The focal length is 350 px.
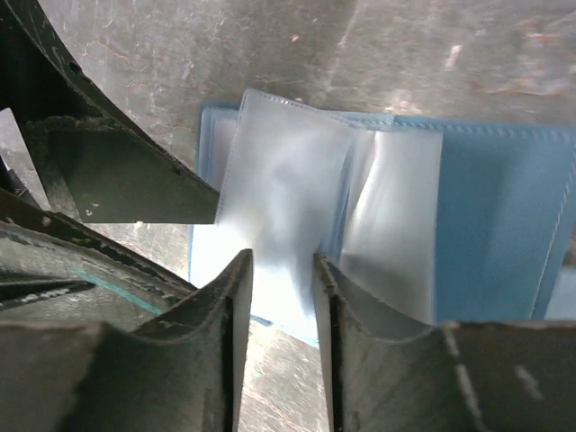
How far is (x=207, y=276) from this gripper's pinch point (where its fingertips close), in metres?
0.056

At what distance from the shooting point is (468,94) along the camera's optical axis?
0.118m

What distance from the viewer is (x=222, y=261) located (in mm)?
173

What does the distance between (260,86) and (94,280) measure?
112 millimetres

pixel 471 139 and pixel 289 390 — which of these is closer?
pixel 471 139

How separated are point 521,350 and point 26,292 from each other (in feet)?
0.350

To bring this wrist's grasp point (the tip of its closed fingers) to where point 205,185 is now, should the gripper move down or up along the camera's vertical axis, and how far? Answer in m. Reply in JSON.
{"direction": "up", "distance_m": 0.031}

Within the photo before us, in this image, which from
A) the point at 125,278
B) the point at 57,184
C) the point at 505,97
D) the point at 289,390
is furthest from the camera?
the point at 289,390

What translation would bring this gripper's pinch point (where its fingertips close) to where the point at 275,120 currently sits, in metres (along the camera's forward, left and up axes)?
(0.001, 0.002, 0.059)

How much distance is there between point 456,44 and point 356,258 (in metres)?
0.082

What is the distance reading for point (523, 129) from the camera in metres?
0.111

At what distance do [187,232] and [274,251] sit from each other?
72mm

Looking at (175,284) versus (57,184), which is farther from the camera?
(57,184)

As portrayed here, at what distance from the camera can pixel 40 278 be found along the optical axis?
0.091 meters

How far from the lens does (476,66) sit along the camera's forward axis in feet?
0.379

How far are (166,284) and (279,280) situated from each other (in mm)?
64

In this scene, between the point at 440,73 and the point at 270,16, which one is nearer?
the point at 440,73

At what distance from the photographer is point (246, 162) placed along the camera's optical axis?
0.156 meters

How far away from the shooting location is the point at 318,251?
14.4 centimetres

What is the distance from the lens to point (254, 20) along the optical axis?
161 mm

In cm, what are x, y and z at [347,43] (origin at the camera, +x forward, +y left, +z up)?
(13.8, -2.4, 6.9)

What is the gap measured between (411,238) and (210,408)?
0.090m

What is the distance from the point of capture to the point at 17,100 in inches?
5.02

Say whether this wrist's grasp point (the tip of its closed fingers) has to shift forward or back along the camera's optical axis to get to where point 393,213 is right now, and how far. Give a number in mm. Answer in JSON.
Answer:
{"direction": "back", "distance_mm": 20}

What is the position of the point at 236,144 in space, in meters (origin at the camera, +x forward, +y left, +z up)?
(0.159, 0.023, 0.033)

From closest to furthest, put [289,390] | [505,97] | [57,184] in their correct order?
[505,97] → [57,184] → [289,390]

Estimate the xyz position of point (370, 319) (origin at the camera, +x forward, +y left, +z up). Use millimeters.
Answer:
(79, -19, -23)
